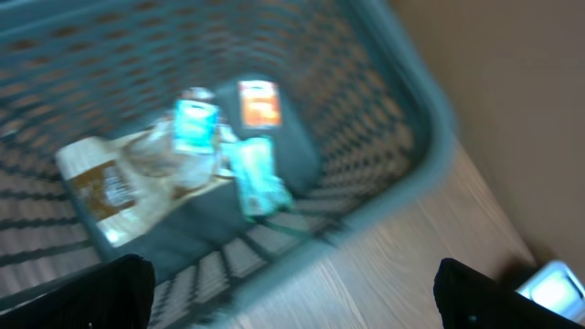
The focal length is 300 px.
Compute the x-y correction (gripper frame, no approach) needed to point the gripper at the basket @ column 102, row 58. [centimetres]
left: 20, up: 4

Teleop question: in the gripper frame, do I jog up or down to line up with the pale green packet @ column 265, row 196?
down

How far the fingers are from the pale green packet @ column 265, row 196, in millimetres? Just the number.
362

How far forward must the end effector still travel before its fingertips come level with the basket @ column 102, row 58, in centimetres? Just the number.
25

